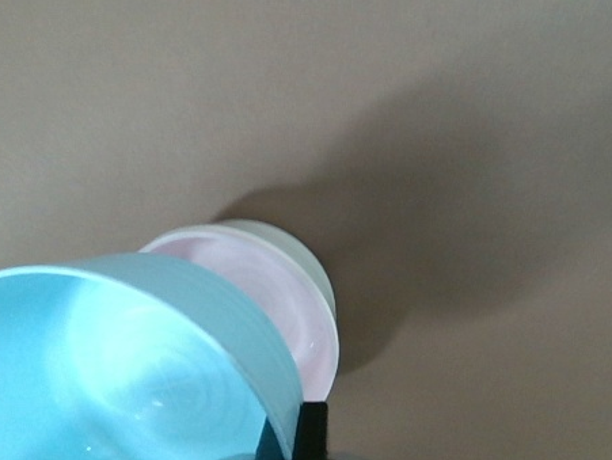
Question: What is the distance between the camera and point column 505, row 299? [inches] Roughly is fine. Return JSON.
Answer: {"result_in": 11}

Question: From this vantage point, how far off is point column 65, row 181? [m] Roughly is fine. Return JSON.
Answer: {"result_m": 0.31}

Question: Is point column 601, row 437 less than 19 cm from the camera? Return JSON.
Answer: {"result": false}

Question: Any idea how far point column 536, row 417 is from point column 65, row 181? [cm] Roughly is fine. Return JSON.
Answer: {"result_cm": 30}

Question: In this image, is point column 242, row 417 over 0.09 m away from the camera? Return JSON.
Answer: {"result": true}

